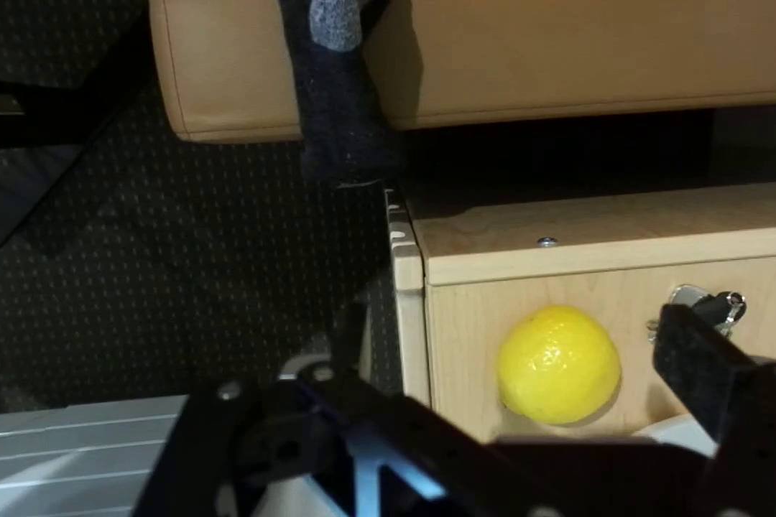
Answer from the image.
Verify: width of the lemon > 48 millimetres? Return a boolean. True
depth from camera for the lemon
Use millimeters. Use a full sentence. The camera's distance to the lemon comes out to 299 millimetres.
